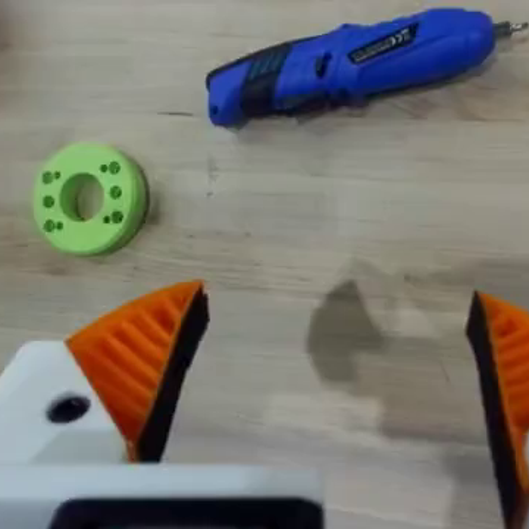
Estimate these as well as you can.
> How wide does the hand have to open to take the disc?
Roughly 3.6 inches.
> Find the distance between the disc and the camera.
Roughly 17.0 inches.
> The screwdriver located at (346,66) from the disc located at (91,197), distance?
Roughly 8.9 inches.
